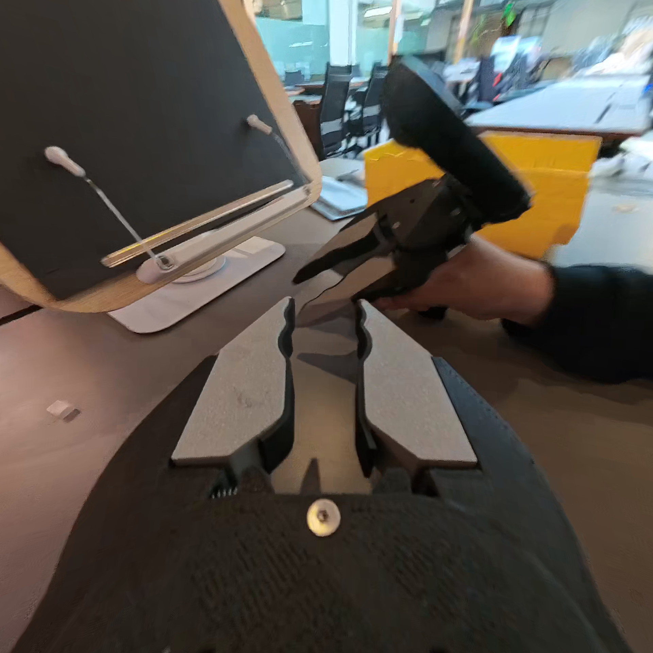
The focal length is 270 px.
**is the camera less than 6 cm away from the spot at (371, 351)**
no

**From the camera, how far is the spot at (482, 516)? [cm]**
about 5.4 cm

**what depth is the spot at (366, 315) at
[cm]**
about 11.7 cm

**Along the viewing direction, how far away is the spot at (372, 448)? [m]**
about 0.072 m

